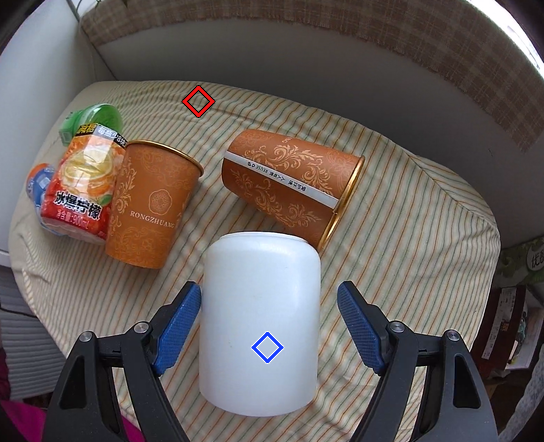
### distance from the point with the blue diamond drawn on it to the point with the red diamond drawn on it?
253 millimeters

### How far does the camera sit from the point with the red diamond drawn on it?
215 millimeters

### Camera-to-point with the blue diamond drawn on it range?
84 millimeters

